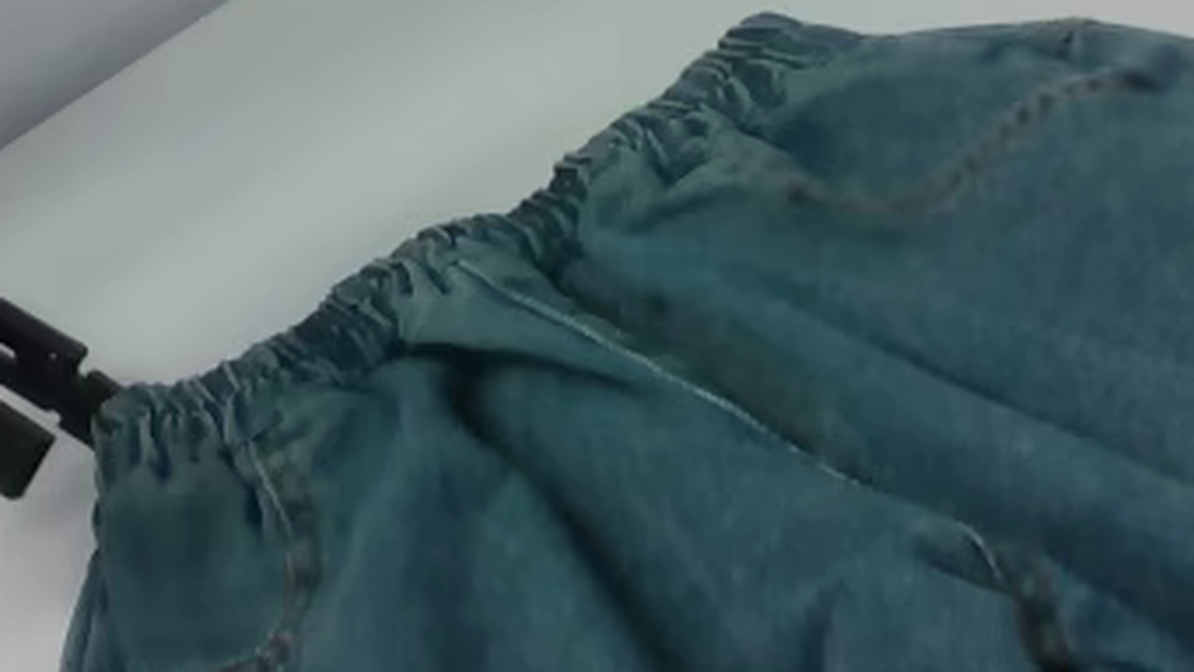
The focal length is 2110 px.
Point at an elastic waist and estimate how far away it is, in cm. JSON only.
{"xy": [197, 418], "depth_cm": 58.5}
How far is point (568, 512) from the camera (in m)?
0.47
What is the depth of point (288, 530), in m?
0.52
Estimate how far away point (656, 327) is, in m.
0.52
